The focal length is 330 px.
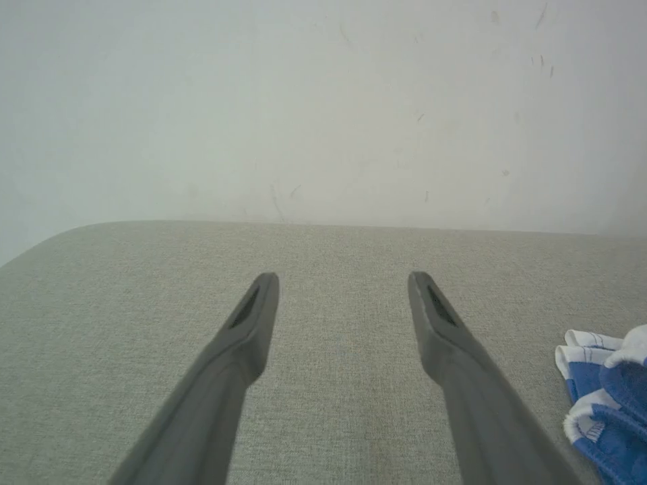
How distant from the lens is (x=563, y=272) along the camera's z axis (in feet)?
1.06

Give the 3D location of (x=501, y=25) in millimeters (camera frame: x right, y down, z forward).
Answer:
(238, -295, 418)

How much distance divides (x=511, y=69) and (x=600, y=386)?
43.4 centimetres

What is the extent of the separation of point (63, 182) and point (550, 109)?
2.693ft

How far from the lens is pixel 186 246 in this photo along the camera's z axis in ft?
1.30

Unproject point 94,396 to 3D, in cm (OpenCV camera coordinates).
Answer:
(-14.6, 9.8, 22.4)

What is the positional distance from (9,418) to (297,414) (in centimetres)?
17.8

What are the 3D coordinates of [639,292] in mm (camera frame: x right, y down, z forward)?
(302, 48, 288)

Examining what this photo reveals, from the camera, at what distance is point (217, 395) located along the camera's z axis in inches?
2.69

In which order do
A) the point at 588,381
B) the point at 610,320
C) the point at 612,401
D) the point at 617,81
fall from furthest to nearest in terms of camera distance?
the point at 617,81 → the point at 610,320 → the point at 588,381 → the point at 612,401

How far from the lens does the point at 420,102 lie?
1.587 ft

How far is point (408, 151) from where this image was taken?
525mm

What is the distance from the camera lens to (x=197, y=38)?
0.48 metres

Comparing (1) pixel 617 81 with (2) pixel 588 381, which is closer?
(2) pixel 588 381

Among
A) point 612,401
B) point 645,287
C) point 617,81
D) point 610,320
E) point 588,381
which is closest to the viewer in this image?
point 612,401

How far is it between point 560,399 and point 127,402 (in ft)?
0.89

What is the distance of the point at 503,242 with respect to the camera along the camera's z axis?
0.39m

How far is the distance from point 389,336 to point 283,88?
404 mm

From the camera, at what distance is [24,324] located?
0.29 m

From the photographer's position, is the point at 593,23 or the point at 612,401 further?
the point at 593,23

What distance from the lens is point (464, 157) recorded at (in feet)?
1.70

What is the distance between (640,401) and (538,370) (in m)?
0.06
